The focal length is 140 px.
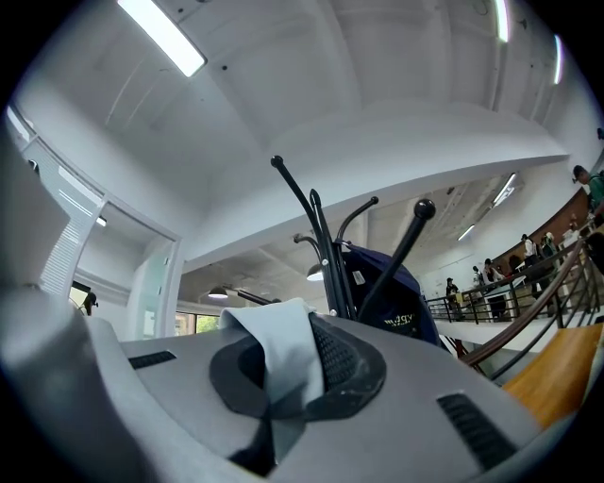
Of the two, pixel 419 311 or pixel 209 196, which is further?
pixel 209 196

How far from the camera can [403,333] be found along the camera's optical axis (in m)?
0.208

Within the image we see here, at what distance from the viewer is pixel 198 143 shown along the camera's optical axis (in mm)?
1494

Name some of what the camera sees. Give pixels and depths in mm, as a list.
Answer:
- grey cloth [276,363]: 75 mm
- hooks [321,240]: 284 mm

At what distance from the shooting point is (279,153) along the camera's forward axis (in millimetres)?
1689

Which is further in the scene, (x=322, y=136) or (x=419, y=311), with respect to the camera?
(x=322, y=136)

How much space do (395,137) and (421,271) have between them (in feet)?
18.671

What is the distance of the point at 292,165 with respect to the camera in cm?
146.1

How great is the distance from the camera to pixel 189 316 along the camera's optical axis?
389.6 centimetres

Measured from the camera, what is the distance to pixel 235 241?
1216 mm

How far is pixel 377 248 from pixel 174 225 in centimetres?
555.8

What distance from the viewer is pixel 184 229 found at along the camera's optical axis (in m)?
1.477

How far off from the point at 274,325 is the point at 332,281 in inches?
6.92

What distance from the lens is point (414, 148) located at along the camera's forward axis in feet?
3.111

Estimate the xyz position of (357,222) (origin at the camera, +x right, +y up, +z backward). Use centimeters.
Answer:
(148.1, 55.5, -375.3)

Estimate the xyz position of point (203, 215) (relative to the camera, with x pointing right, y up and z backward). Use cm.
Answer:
(-145.2, 39.1, -181.5)

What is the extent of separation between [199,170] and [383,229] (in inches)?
188.26

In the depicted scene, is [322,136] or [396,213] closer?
[322,136]
